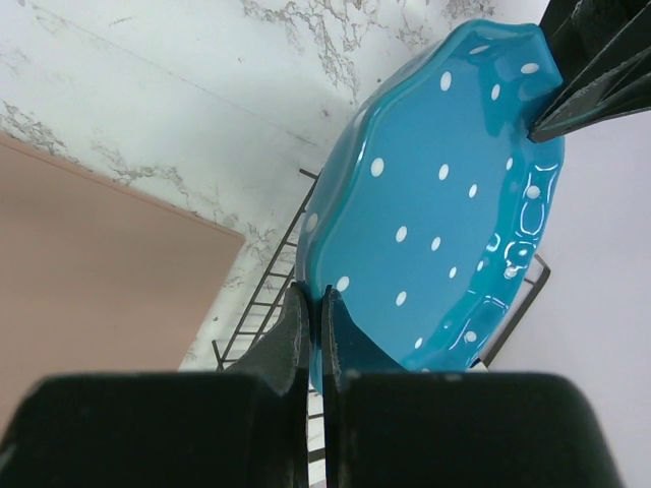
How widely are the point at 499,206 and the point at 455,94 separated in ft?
0.322

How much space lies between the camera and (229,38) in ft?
0.802

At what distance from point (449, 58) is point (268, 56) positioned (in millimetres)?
154

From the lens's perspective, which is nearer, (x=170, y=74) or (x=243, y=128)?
(x=170, y=74)

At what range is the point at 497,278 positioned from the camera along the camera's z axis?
0.855ft

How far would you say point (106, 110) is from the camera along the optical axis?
0.730 feet

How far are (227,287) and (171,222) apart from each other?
87mm

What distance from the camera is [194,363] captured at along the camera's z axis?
0.362 meters

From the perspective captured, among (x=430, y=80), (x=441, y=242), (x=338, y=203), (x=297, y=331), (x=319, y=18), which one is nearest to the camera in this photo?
(x=297, y=331)

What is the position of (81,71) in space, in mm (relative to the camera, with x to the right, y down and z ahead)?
(-127, -91, 207)

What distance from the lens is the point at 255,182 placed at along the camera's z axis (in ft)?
1.014

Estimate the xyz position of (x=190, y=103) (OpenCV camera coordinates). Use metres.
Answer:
(-0.084, -0.089, 0.249)

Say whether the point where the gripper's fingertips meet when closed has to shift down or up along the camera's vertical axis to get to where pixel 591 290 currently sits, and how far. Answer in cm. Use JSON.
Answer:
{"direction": "down", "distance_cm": 3.7}

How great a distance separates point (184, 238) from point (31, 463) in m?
0.272

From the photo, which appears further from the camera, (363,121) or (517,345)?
(517,345)

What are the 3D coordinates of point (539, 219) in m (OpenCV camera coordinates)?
(0.135, -0.016, 0.248)

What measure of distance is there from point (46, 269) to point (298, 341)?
0.702ft

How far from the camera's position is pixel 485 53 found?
163mm

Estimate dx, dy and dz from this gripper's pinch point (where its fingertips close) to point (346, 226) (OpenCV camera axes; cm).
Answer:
(1.0, -2.8, 0.1)

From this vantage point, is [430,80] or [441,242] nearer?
[430,80]

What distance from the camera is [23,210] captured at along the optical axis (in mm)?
217

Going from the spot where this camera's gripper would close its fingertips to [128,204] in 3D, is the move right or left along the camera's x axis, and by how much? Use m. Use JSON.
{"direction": "left", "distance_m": 0.122}

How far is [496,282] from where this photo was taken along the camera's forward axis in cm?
26.1

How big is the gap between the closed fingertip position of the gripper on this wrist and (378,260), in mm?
39

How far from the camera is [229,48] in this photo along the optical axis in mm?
248

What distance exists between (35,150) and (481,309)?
10.96 inches

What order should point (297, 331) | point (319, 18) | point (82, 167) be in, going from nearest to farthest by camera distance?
point (297, 331)
point (82, 167)
point (319, 18)
